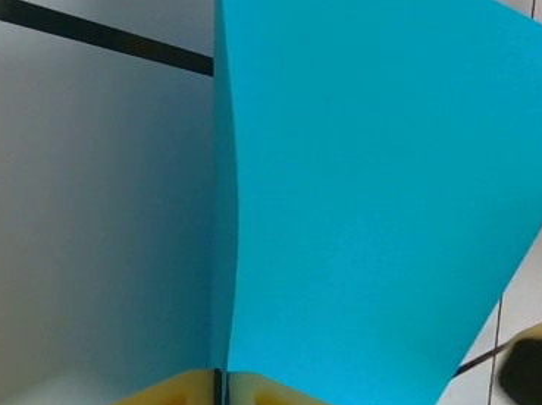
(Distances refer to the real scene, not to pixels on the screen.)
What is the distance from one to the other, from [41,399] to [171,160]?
0.050 meters

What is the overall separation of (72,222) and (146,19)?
4.0 cm

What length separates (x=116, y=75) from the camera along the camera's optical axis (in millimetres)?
103

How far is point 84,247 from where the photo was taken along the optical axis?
0.332 feet

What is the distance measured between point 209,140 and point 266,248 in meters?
0.032

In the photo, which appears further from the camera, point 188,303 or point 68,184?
point 188,303

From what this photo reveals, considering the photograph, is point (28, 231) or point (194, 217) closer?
point (28, 231)

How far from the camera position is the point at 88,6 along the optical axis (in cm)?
9.6

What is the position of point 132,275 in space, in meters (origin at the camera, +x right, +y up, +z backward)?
(-0.027, -0.014, -0.111)

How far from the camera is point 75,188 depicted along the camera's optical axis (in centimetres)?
9.9

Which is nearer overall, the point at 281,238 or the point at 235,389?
the point at 235,389

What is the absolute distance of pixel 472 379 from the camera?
11.16 inches

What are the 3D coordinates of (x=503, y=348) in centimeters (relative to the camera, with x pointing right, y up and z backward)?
(12.1, -7.7, -31.9)

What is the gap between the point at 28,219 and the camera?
0.092 meters

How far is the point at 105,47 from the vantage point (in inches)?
3.94

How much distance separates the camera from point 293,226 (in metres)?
0.106

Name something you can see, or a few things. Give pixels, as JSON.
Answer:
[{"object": "sheet", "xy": [392, 172]}]
